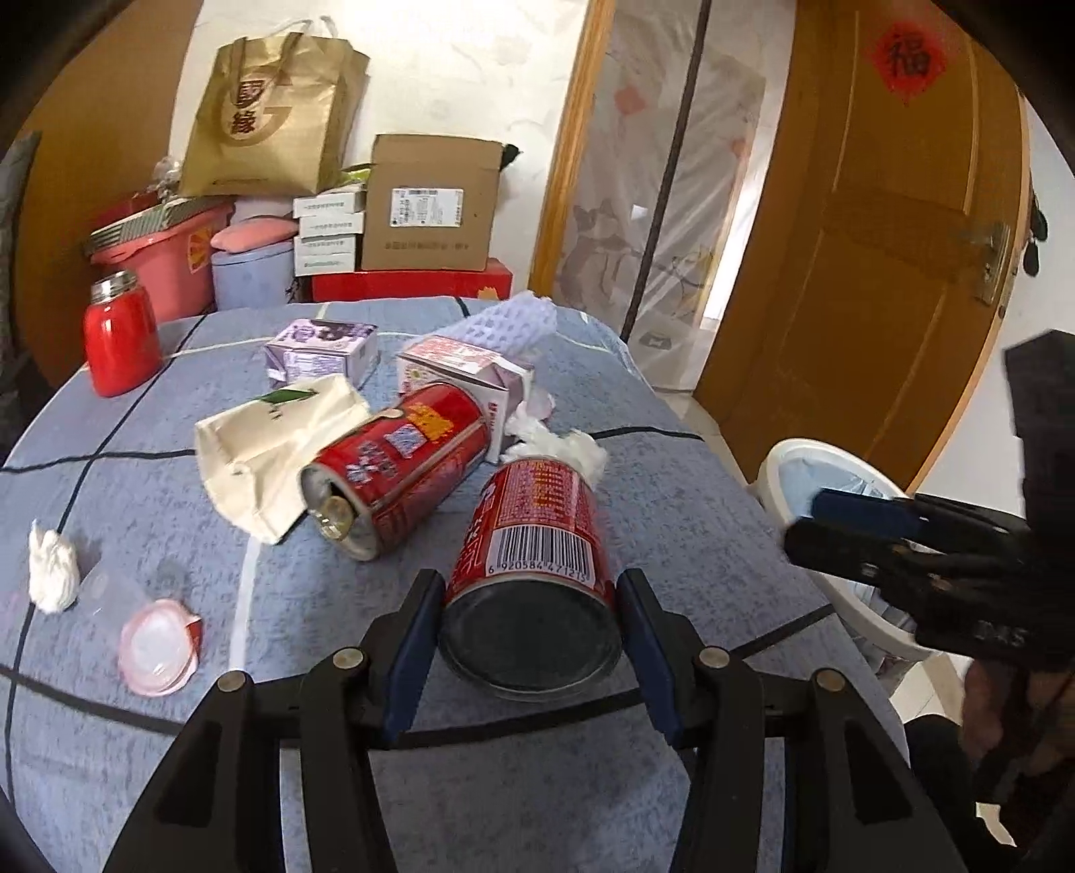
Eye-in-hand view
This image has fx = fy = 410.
What's the red cylindrical metal drink can at [382, 477]'s width, in centimeters?

4.7

What is the depth value of the red cylindrical metal drink can at [382, 477], in centimeters?

15.0

